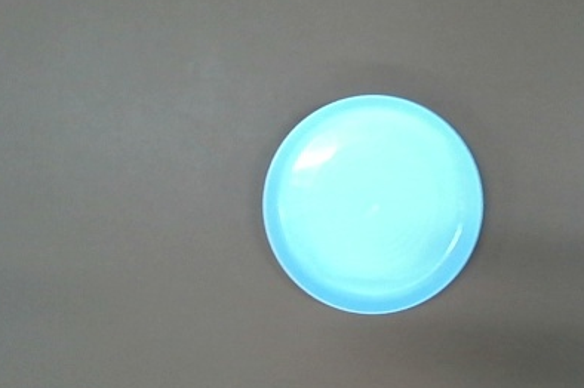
I'm about to grab the light blue plate. How wide is it (cm)? Don't use digits.
=> nineteen centimetres
How far is the light blue plate from me, looking through this camera (cm)? Don't use digits.
=> fifty centimetres
